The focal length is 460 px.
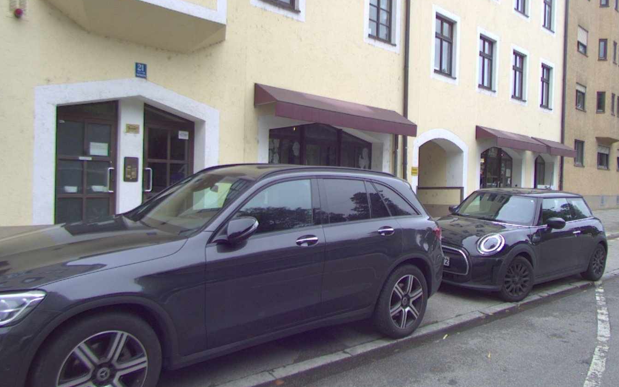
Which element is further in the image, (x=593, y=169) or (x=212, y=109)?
(x=593, y=169)

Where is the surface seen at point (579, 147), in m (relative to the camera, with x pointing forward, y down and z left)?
(24.53, -2.39, -14.46)

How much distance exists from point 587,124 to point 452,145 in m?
12.3

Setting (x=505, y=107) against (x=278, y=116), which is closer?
(x=278, y=116)

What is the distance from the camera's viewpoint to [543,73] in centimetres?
1972

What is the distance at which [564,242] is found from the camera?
6680 millimetres

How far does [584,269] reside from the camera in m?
7.27

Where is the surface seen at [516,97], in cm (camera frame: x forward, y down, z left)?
(1811, -368, -819)

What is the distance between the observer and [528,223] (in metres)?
6.46

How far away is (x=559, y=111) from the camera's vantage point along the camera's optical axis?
21079mm

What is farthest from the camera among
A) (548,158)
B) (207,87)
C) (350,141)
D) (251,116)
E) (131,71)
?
(548,158)

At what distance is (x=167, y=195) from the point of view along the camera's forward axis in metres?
4.55

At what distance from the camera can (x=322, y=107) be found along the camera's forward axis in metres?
10.1

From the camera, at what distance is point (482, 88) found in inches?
643

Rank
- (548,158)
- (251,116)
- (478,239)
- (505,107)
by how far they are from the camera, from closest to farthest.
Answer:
(478,239) → (251,116) → (505,107) → (548,158)

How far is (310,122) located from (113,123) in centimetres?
483

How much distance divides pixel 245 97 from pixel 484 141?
1030 cm

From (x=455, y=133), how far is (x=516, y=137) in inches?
109

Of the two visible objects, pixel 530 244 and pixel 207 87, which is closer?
pixel 530 244

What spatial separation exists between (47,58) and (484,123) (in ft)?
46.0

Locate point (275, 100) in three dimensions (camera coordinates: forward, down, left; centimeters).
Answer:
(955, -188, 71)

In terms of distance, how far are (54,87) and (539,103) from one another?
61.6 feet

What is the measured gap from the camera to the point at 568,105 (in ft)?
71.1
